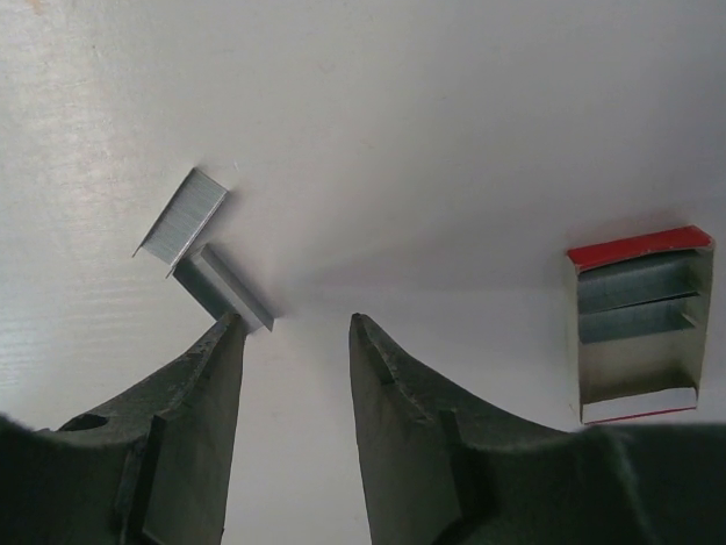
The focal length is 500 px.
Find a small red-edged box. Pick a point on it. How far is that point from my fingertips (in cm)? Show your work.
Where the fingertips would meet: at (294, 324), depth ~ 14.9 cm
Small red-edged box: at (639, 278), depth ~ 15.2 cm
Ahead = object depth - fingertip depth = 15.2 - 14.9 = 0.3 cm
Right of the fingertips ~ 10.6 cm
Down from the fingertips ~ -1.3 cm
Straight-line distance = sqrt(ahead**2 + right**2 + down**2) = sqrt(0.3**2 + 10.6**2 + (-1.3)**2) = 10.7 cm
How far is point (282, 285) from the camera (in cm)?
16.5
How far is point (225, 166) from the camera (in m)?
0.146
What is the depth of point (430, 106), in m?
0.136
